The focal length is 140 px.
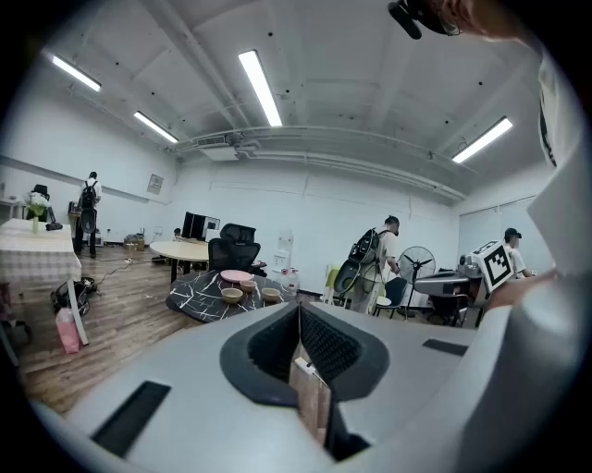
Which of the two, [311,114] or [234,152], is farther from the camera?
[234,152]

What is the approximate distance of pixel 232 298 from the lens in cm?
64.1

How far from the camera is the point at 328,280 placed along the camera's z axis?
215.6 centimetres

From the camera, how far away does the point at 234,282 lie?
3.009 feet

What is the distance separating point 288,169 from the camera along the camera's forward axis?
120.18 inches

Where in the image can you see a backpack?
(364, 247)

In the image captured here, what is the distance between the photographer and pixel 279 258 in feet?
8.86

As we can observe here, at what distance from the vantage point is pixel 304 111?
2.20 metres

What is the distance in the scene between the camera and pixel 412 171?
2.44 m

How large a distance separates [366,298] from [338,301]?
3.335 ft

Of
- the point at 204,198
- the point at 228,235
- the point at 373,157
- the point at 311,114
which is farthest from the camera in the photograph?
the point at 204,198

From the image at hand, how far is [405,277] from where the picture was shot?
2.38 metres

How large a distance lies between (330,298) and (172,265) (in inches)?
94.47

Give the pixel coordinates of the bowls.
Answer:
(233,295)

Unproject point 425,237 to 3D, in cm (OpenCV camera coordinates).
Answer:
(296.9, 3.8, 252.9)

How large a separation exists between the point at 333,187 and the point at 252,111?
2.36 m

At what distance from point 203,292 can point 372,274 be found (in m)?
1.73

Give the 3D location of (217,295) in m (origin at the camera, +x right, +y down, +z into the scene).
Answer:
(-0.446, 0.336, 0.699)

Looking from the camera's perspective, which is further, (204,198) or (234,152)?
(204,198)
